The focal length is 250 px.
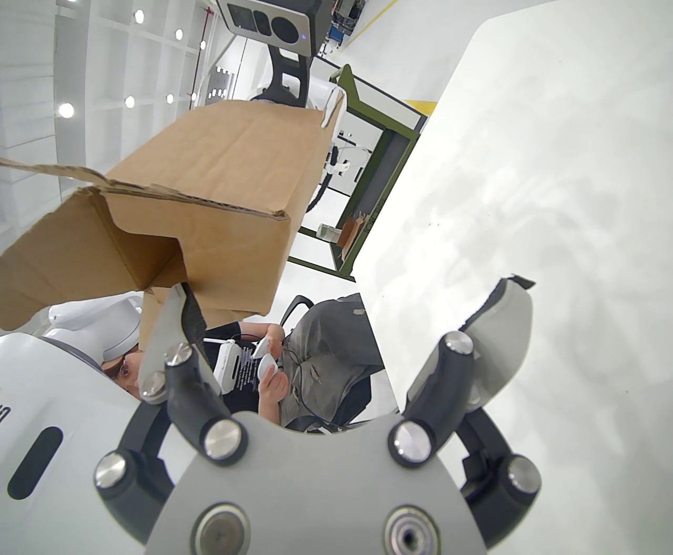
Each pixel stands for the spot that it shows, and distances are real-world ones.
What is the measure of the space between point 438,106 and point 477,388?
0.58 meters

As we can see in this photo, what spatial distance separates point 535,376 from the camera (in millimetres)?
230

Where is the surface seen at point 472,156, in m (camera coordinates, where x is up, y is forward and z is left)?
(0.172, 0.377, -0.225)

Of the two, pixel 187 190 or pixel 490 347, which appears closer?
pixel 490 347

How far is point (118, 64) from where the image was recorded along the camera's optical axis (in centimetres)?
379.8

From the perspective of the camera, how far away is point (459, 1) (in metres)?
1.53

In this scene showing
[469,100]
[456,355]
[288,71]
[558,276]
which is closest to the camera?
[456,355]

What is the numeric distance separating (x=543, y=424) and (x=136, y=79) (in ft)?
21.50

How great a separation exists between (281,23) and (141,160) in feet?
0.38

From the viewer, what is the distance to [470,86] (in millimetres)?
414

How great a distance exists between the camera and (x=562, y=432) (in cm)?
19.5

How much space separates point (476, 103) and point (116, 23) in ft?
19.38

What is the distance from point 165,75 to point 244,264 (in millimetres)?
7010

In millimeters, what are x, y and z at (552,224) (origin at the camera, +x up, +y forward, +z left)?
(45, 248, -237)

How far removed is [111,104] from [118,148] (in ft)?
2.54

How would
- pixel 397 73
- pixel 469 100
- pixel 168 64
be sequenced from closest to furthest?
pixel 469 100 → pixel 397 73 → pixel 168 64

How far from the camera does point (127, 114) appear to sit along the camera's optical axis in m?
4.38

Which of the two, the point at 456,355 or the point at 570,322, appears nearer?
the point at 456,355

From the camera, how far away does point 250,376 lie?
784mm

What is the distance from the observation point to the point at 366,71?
2.92 m

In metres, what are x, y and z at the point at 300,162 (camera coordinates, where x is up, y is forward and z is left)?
(0.052, 0.123, 0.014)

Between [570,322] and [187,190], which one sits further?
[570,322]

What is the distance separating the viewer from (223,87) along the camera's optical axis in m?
5.46
